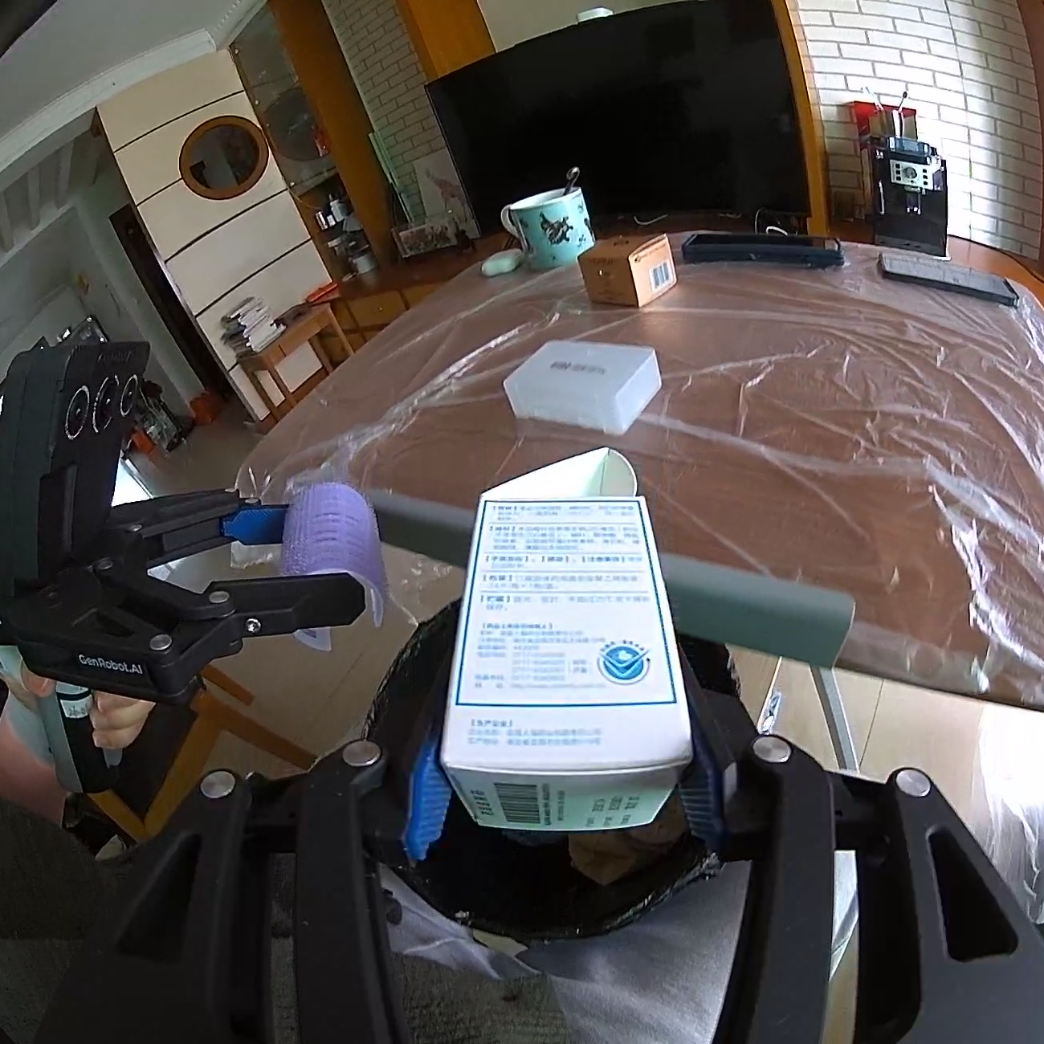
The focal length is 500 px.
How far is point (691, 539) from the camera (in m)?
0.206
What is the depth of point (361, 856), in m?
0.054
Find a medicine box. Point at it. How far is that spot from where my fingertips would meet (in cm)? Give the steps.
Where the fingertips would meet: at (571, 679), depth ≈ 12.9 cm
Medicine box: at (565, 634), depth ≈ 9.9 cm
Forward = object depth - fingertip depth = 9.9 - 12.9 = -3.0 cm
Right of the fingertips ≈ -0.1 cm
Down from the fingertips ≈ -1.8 cm
Straight-line distance = √(forward² + right² + down²) = √((-3.0)² + (-0.1)² + (-1.8)²) = 3.5 cm
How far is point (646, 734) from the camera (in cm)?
8.4
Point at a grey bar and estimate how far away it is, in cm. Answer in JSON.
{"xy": [754, 612], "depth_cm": 16.6}
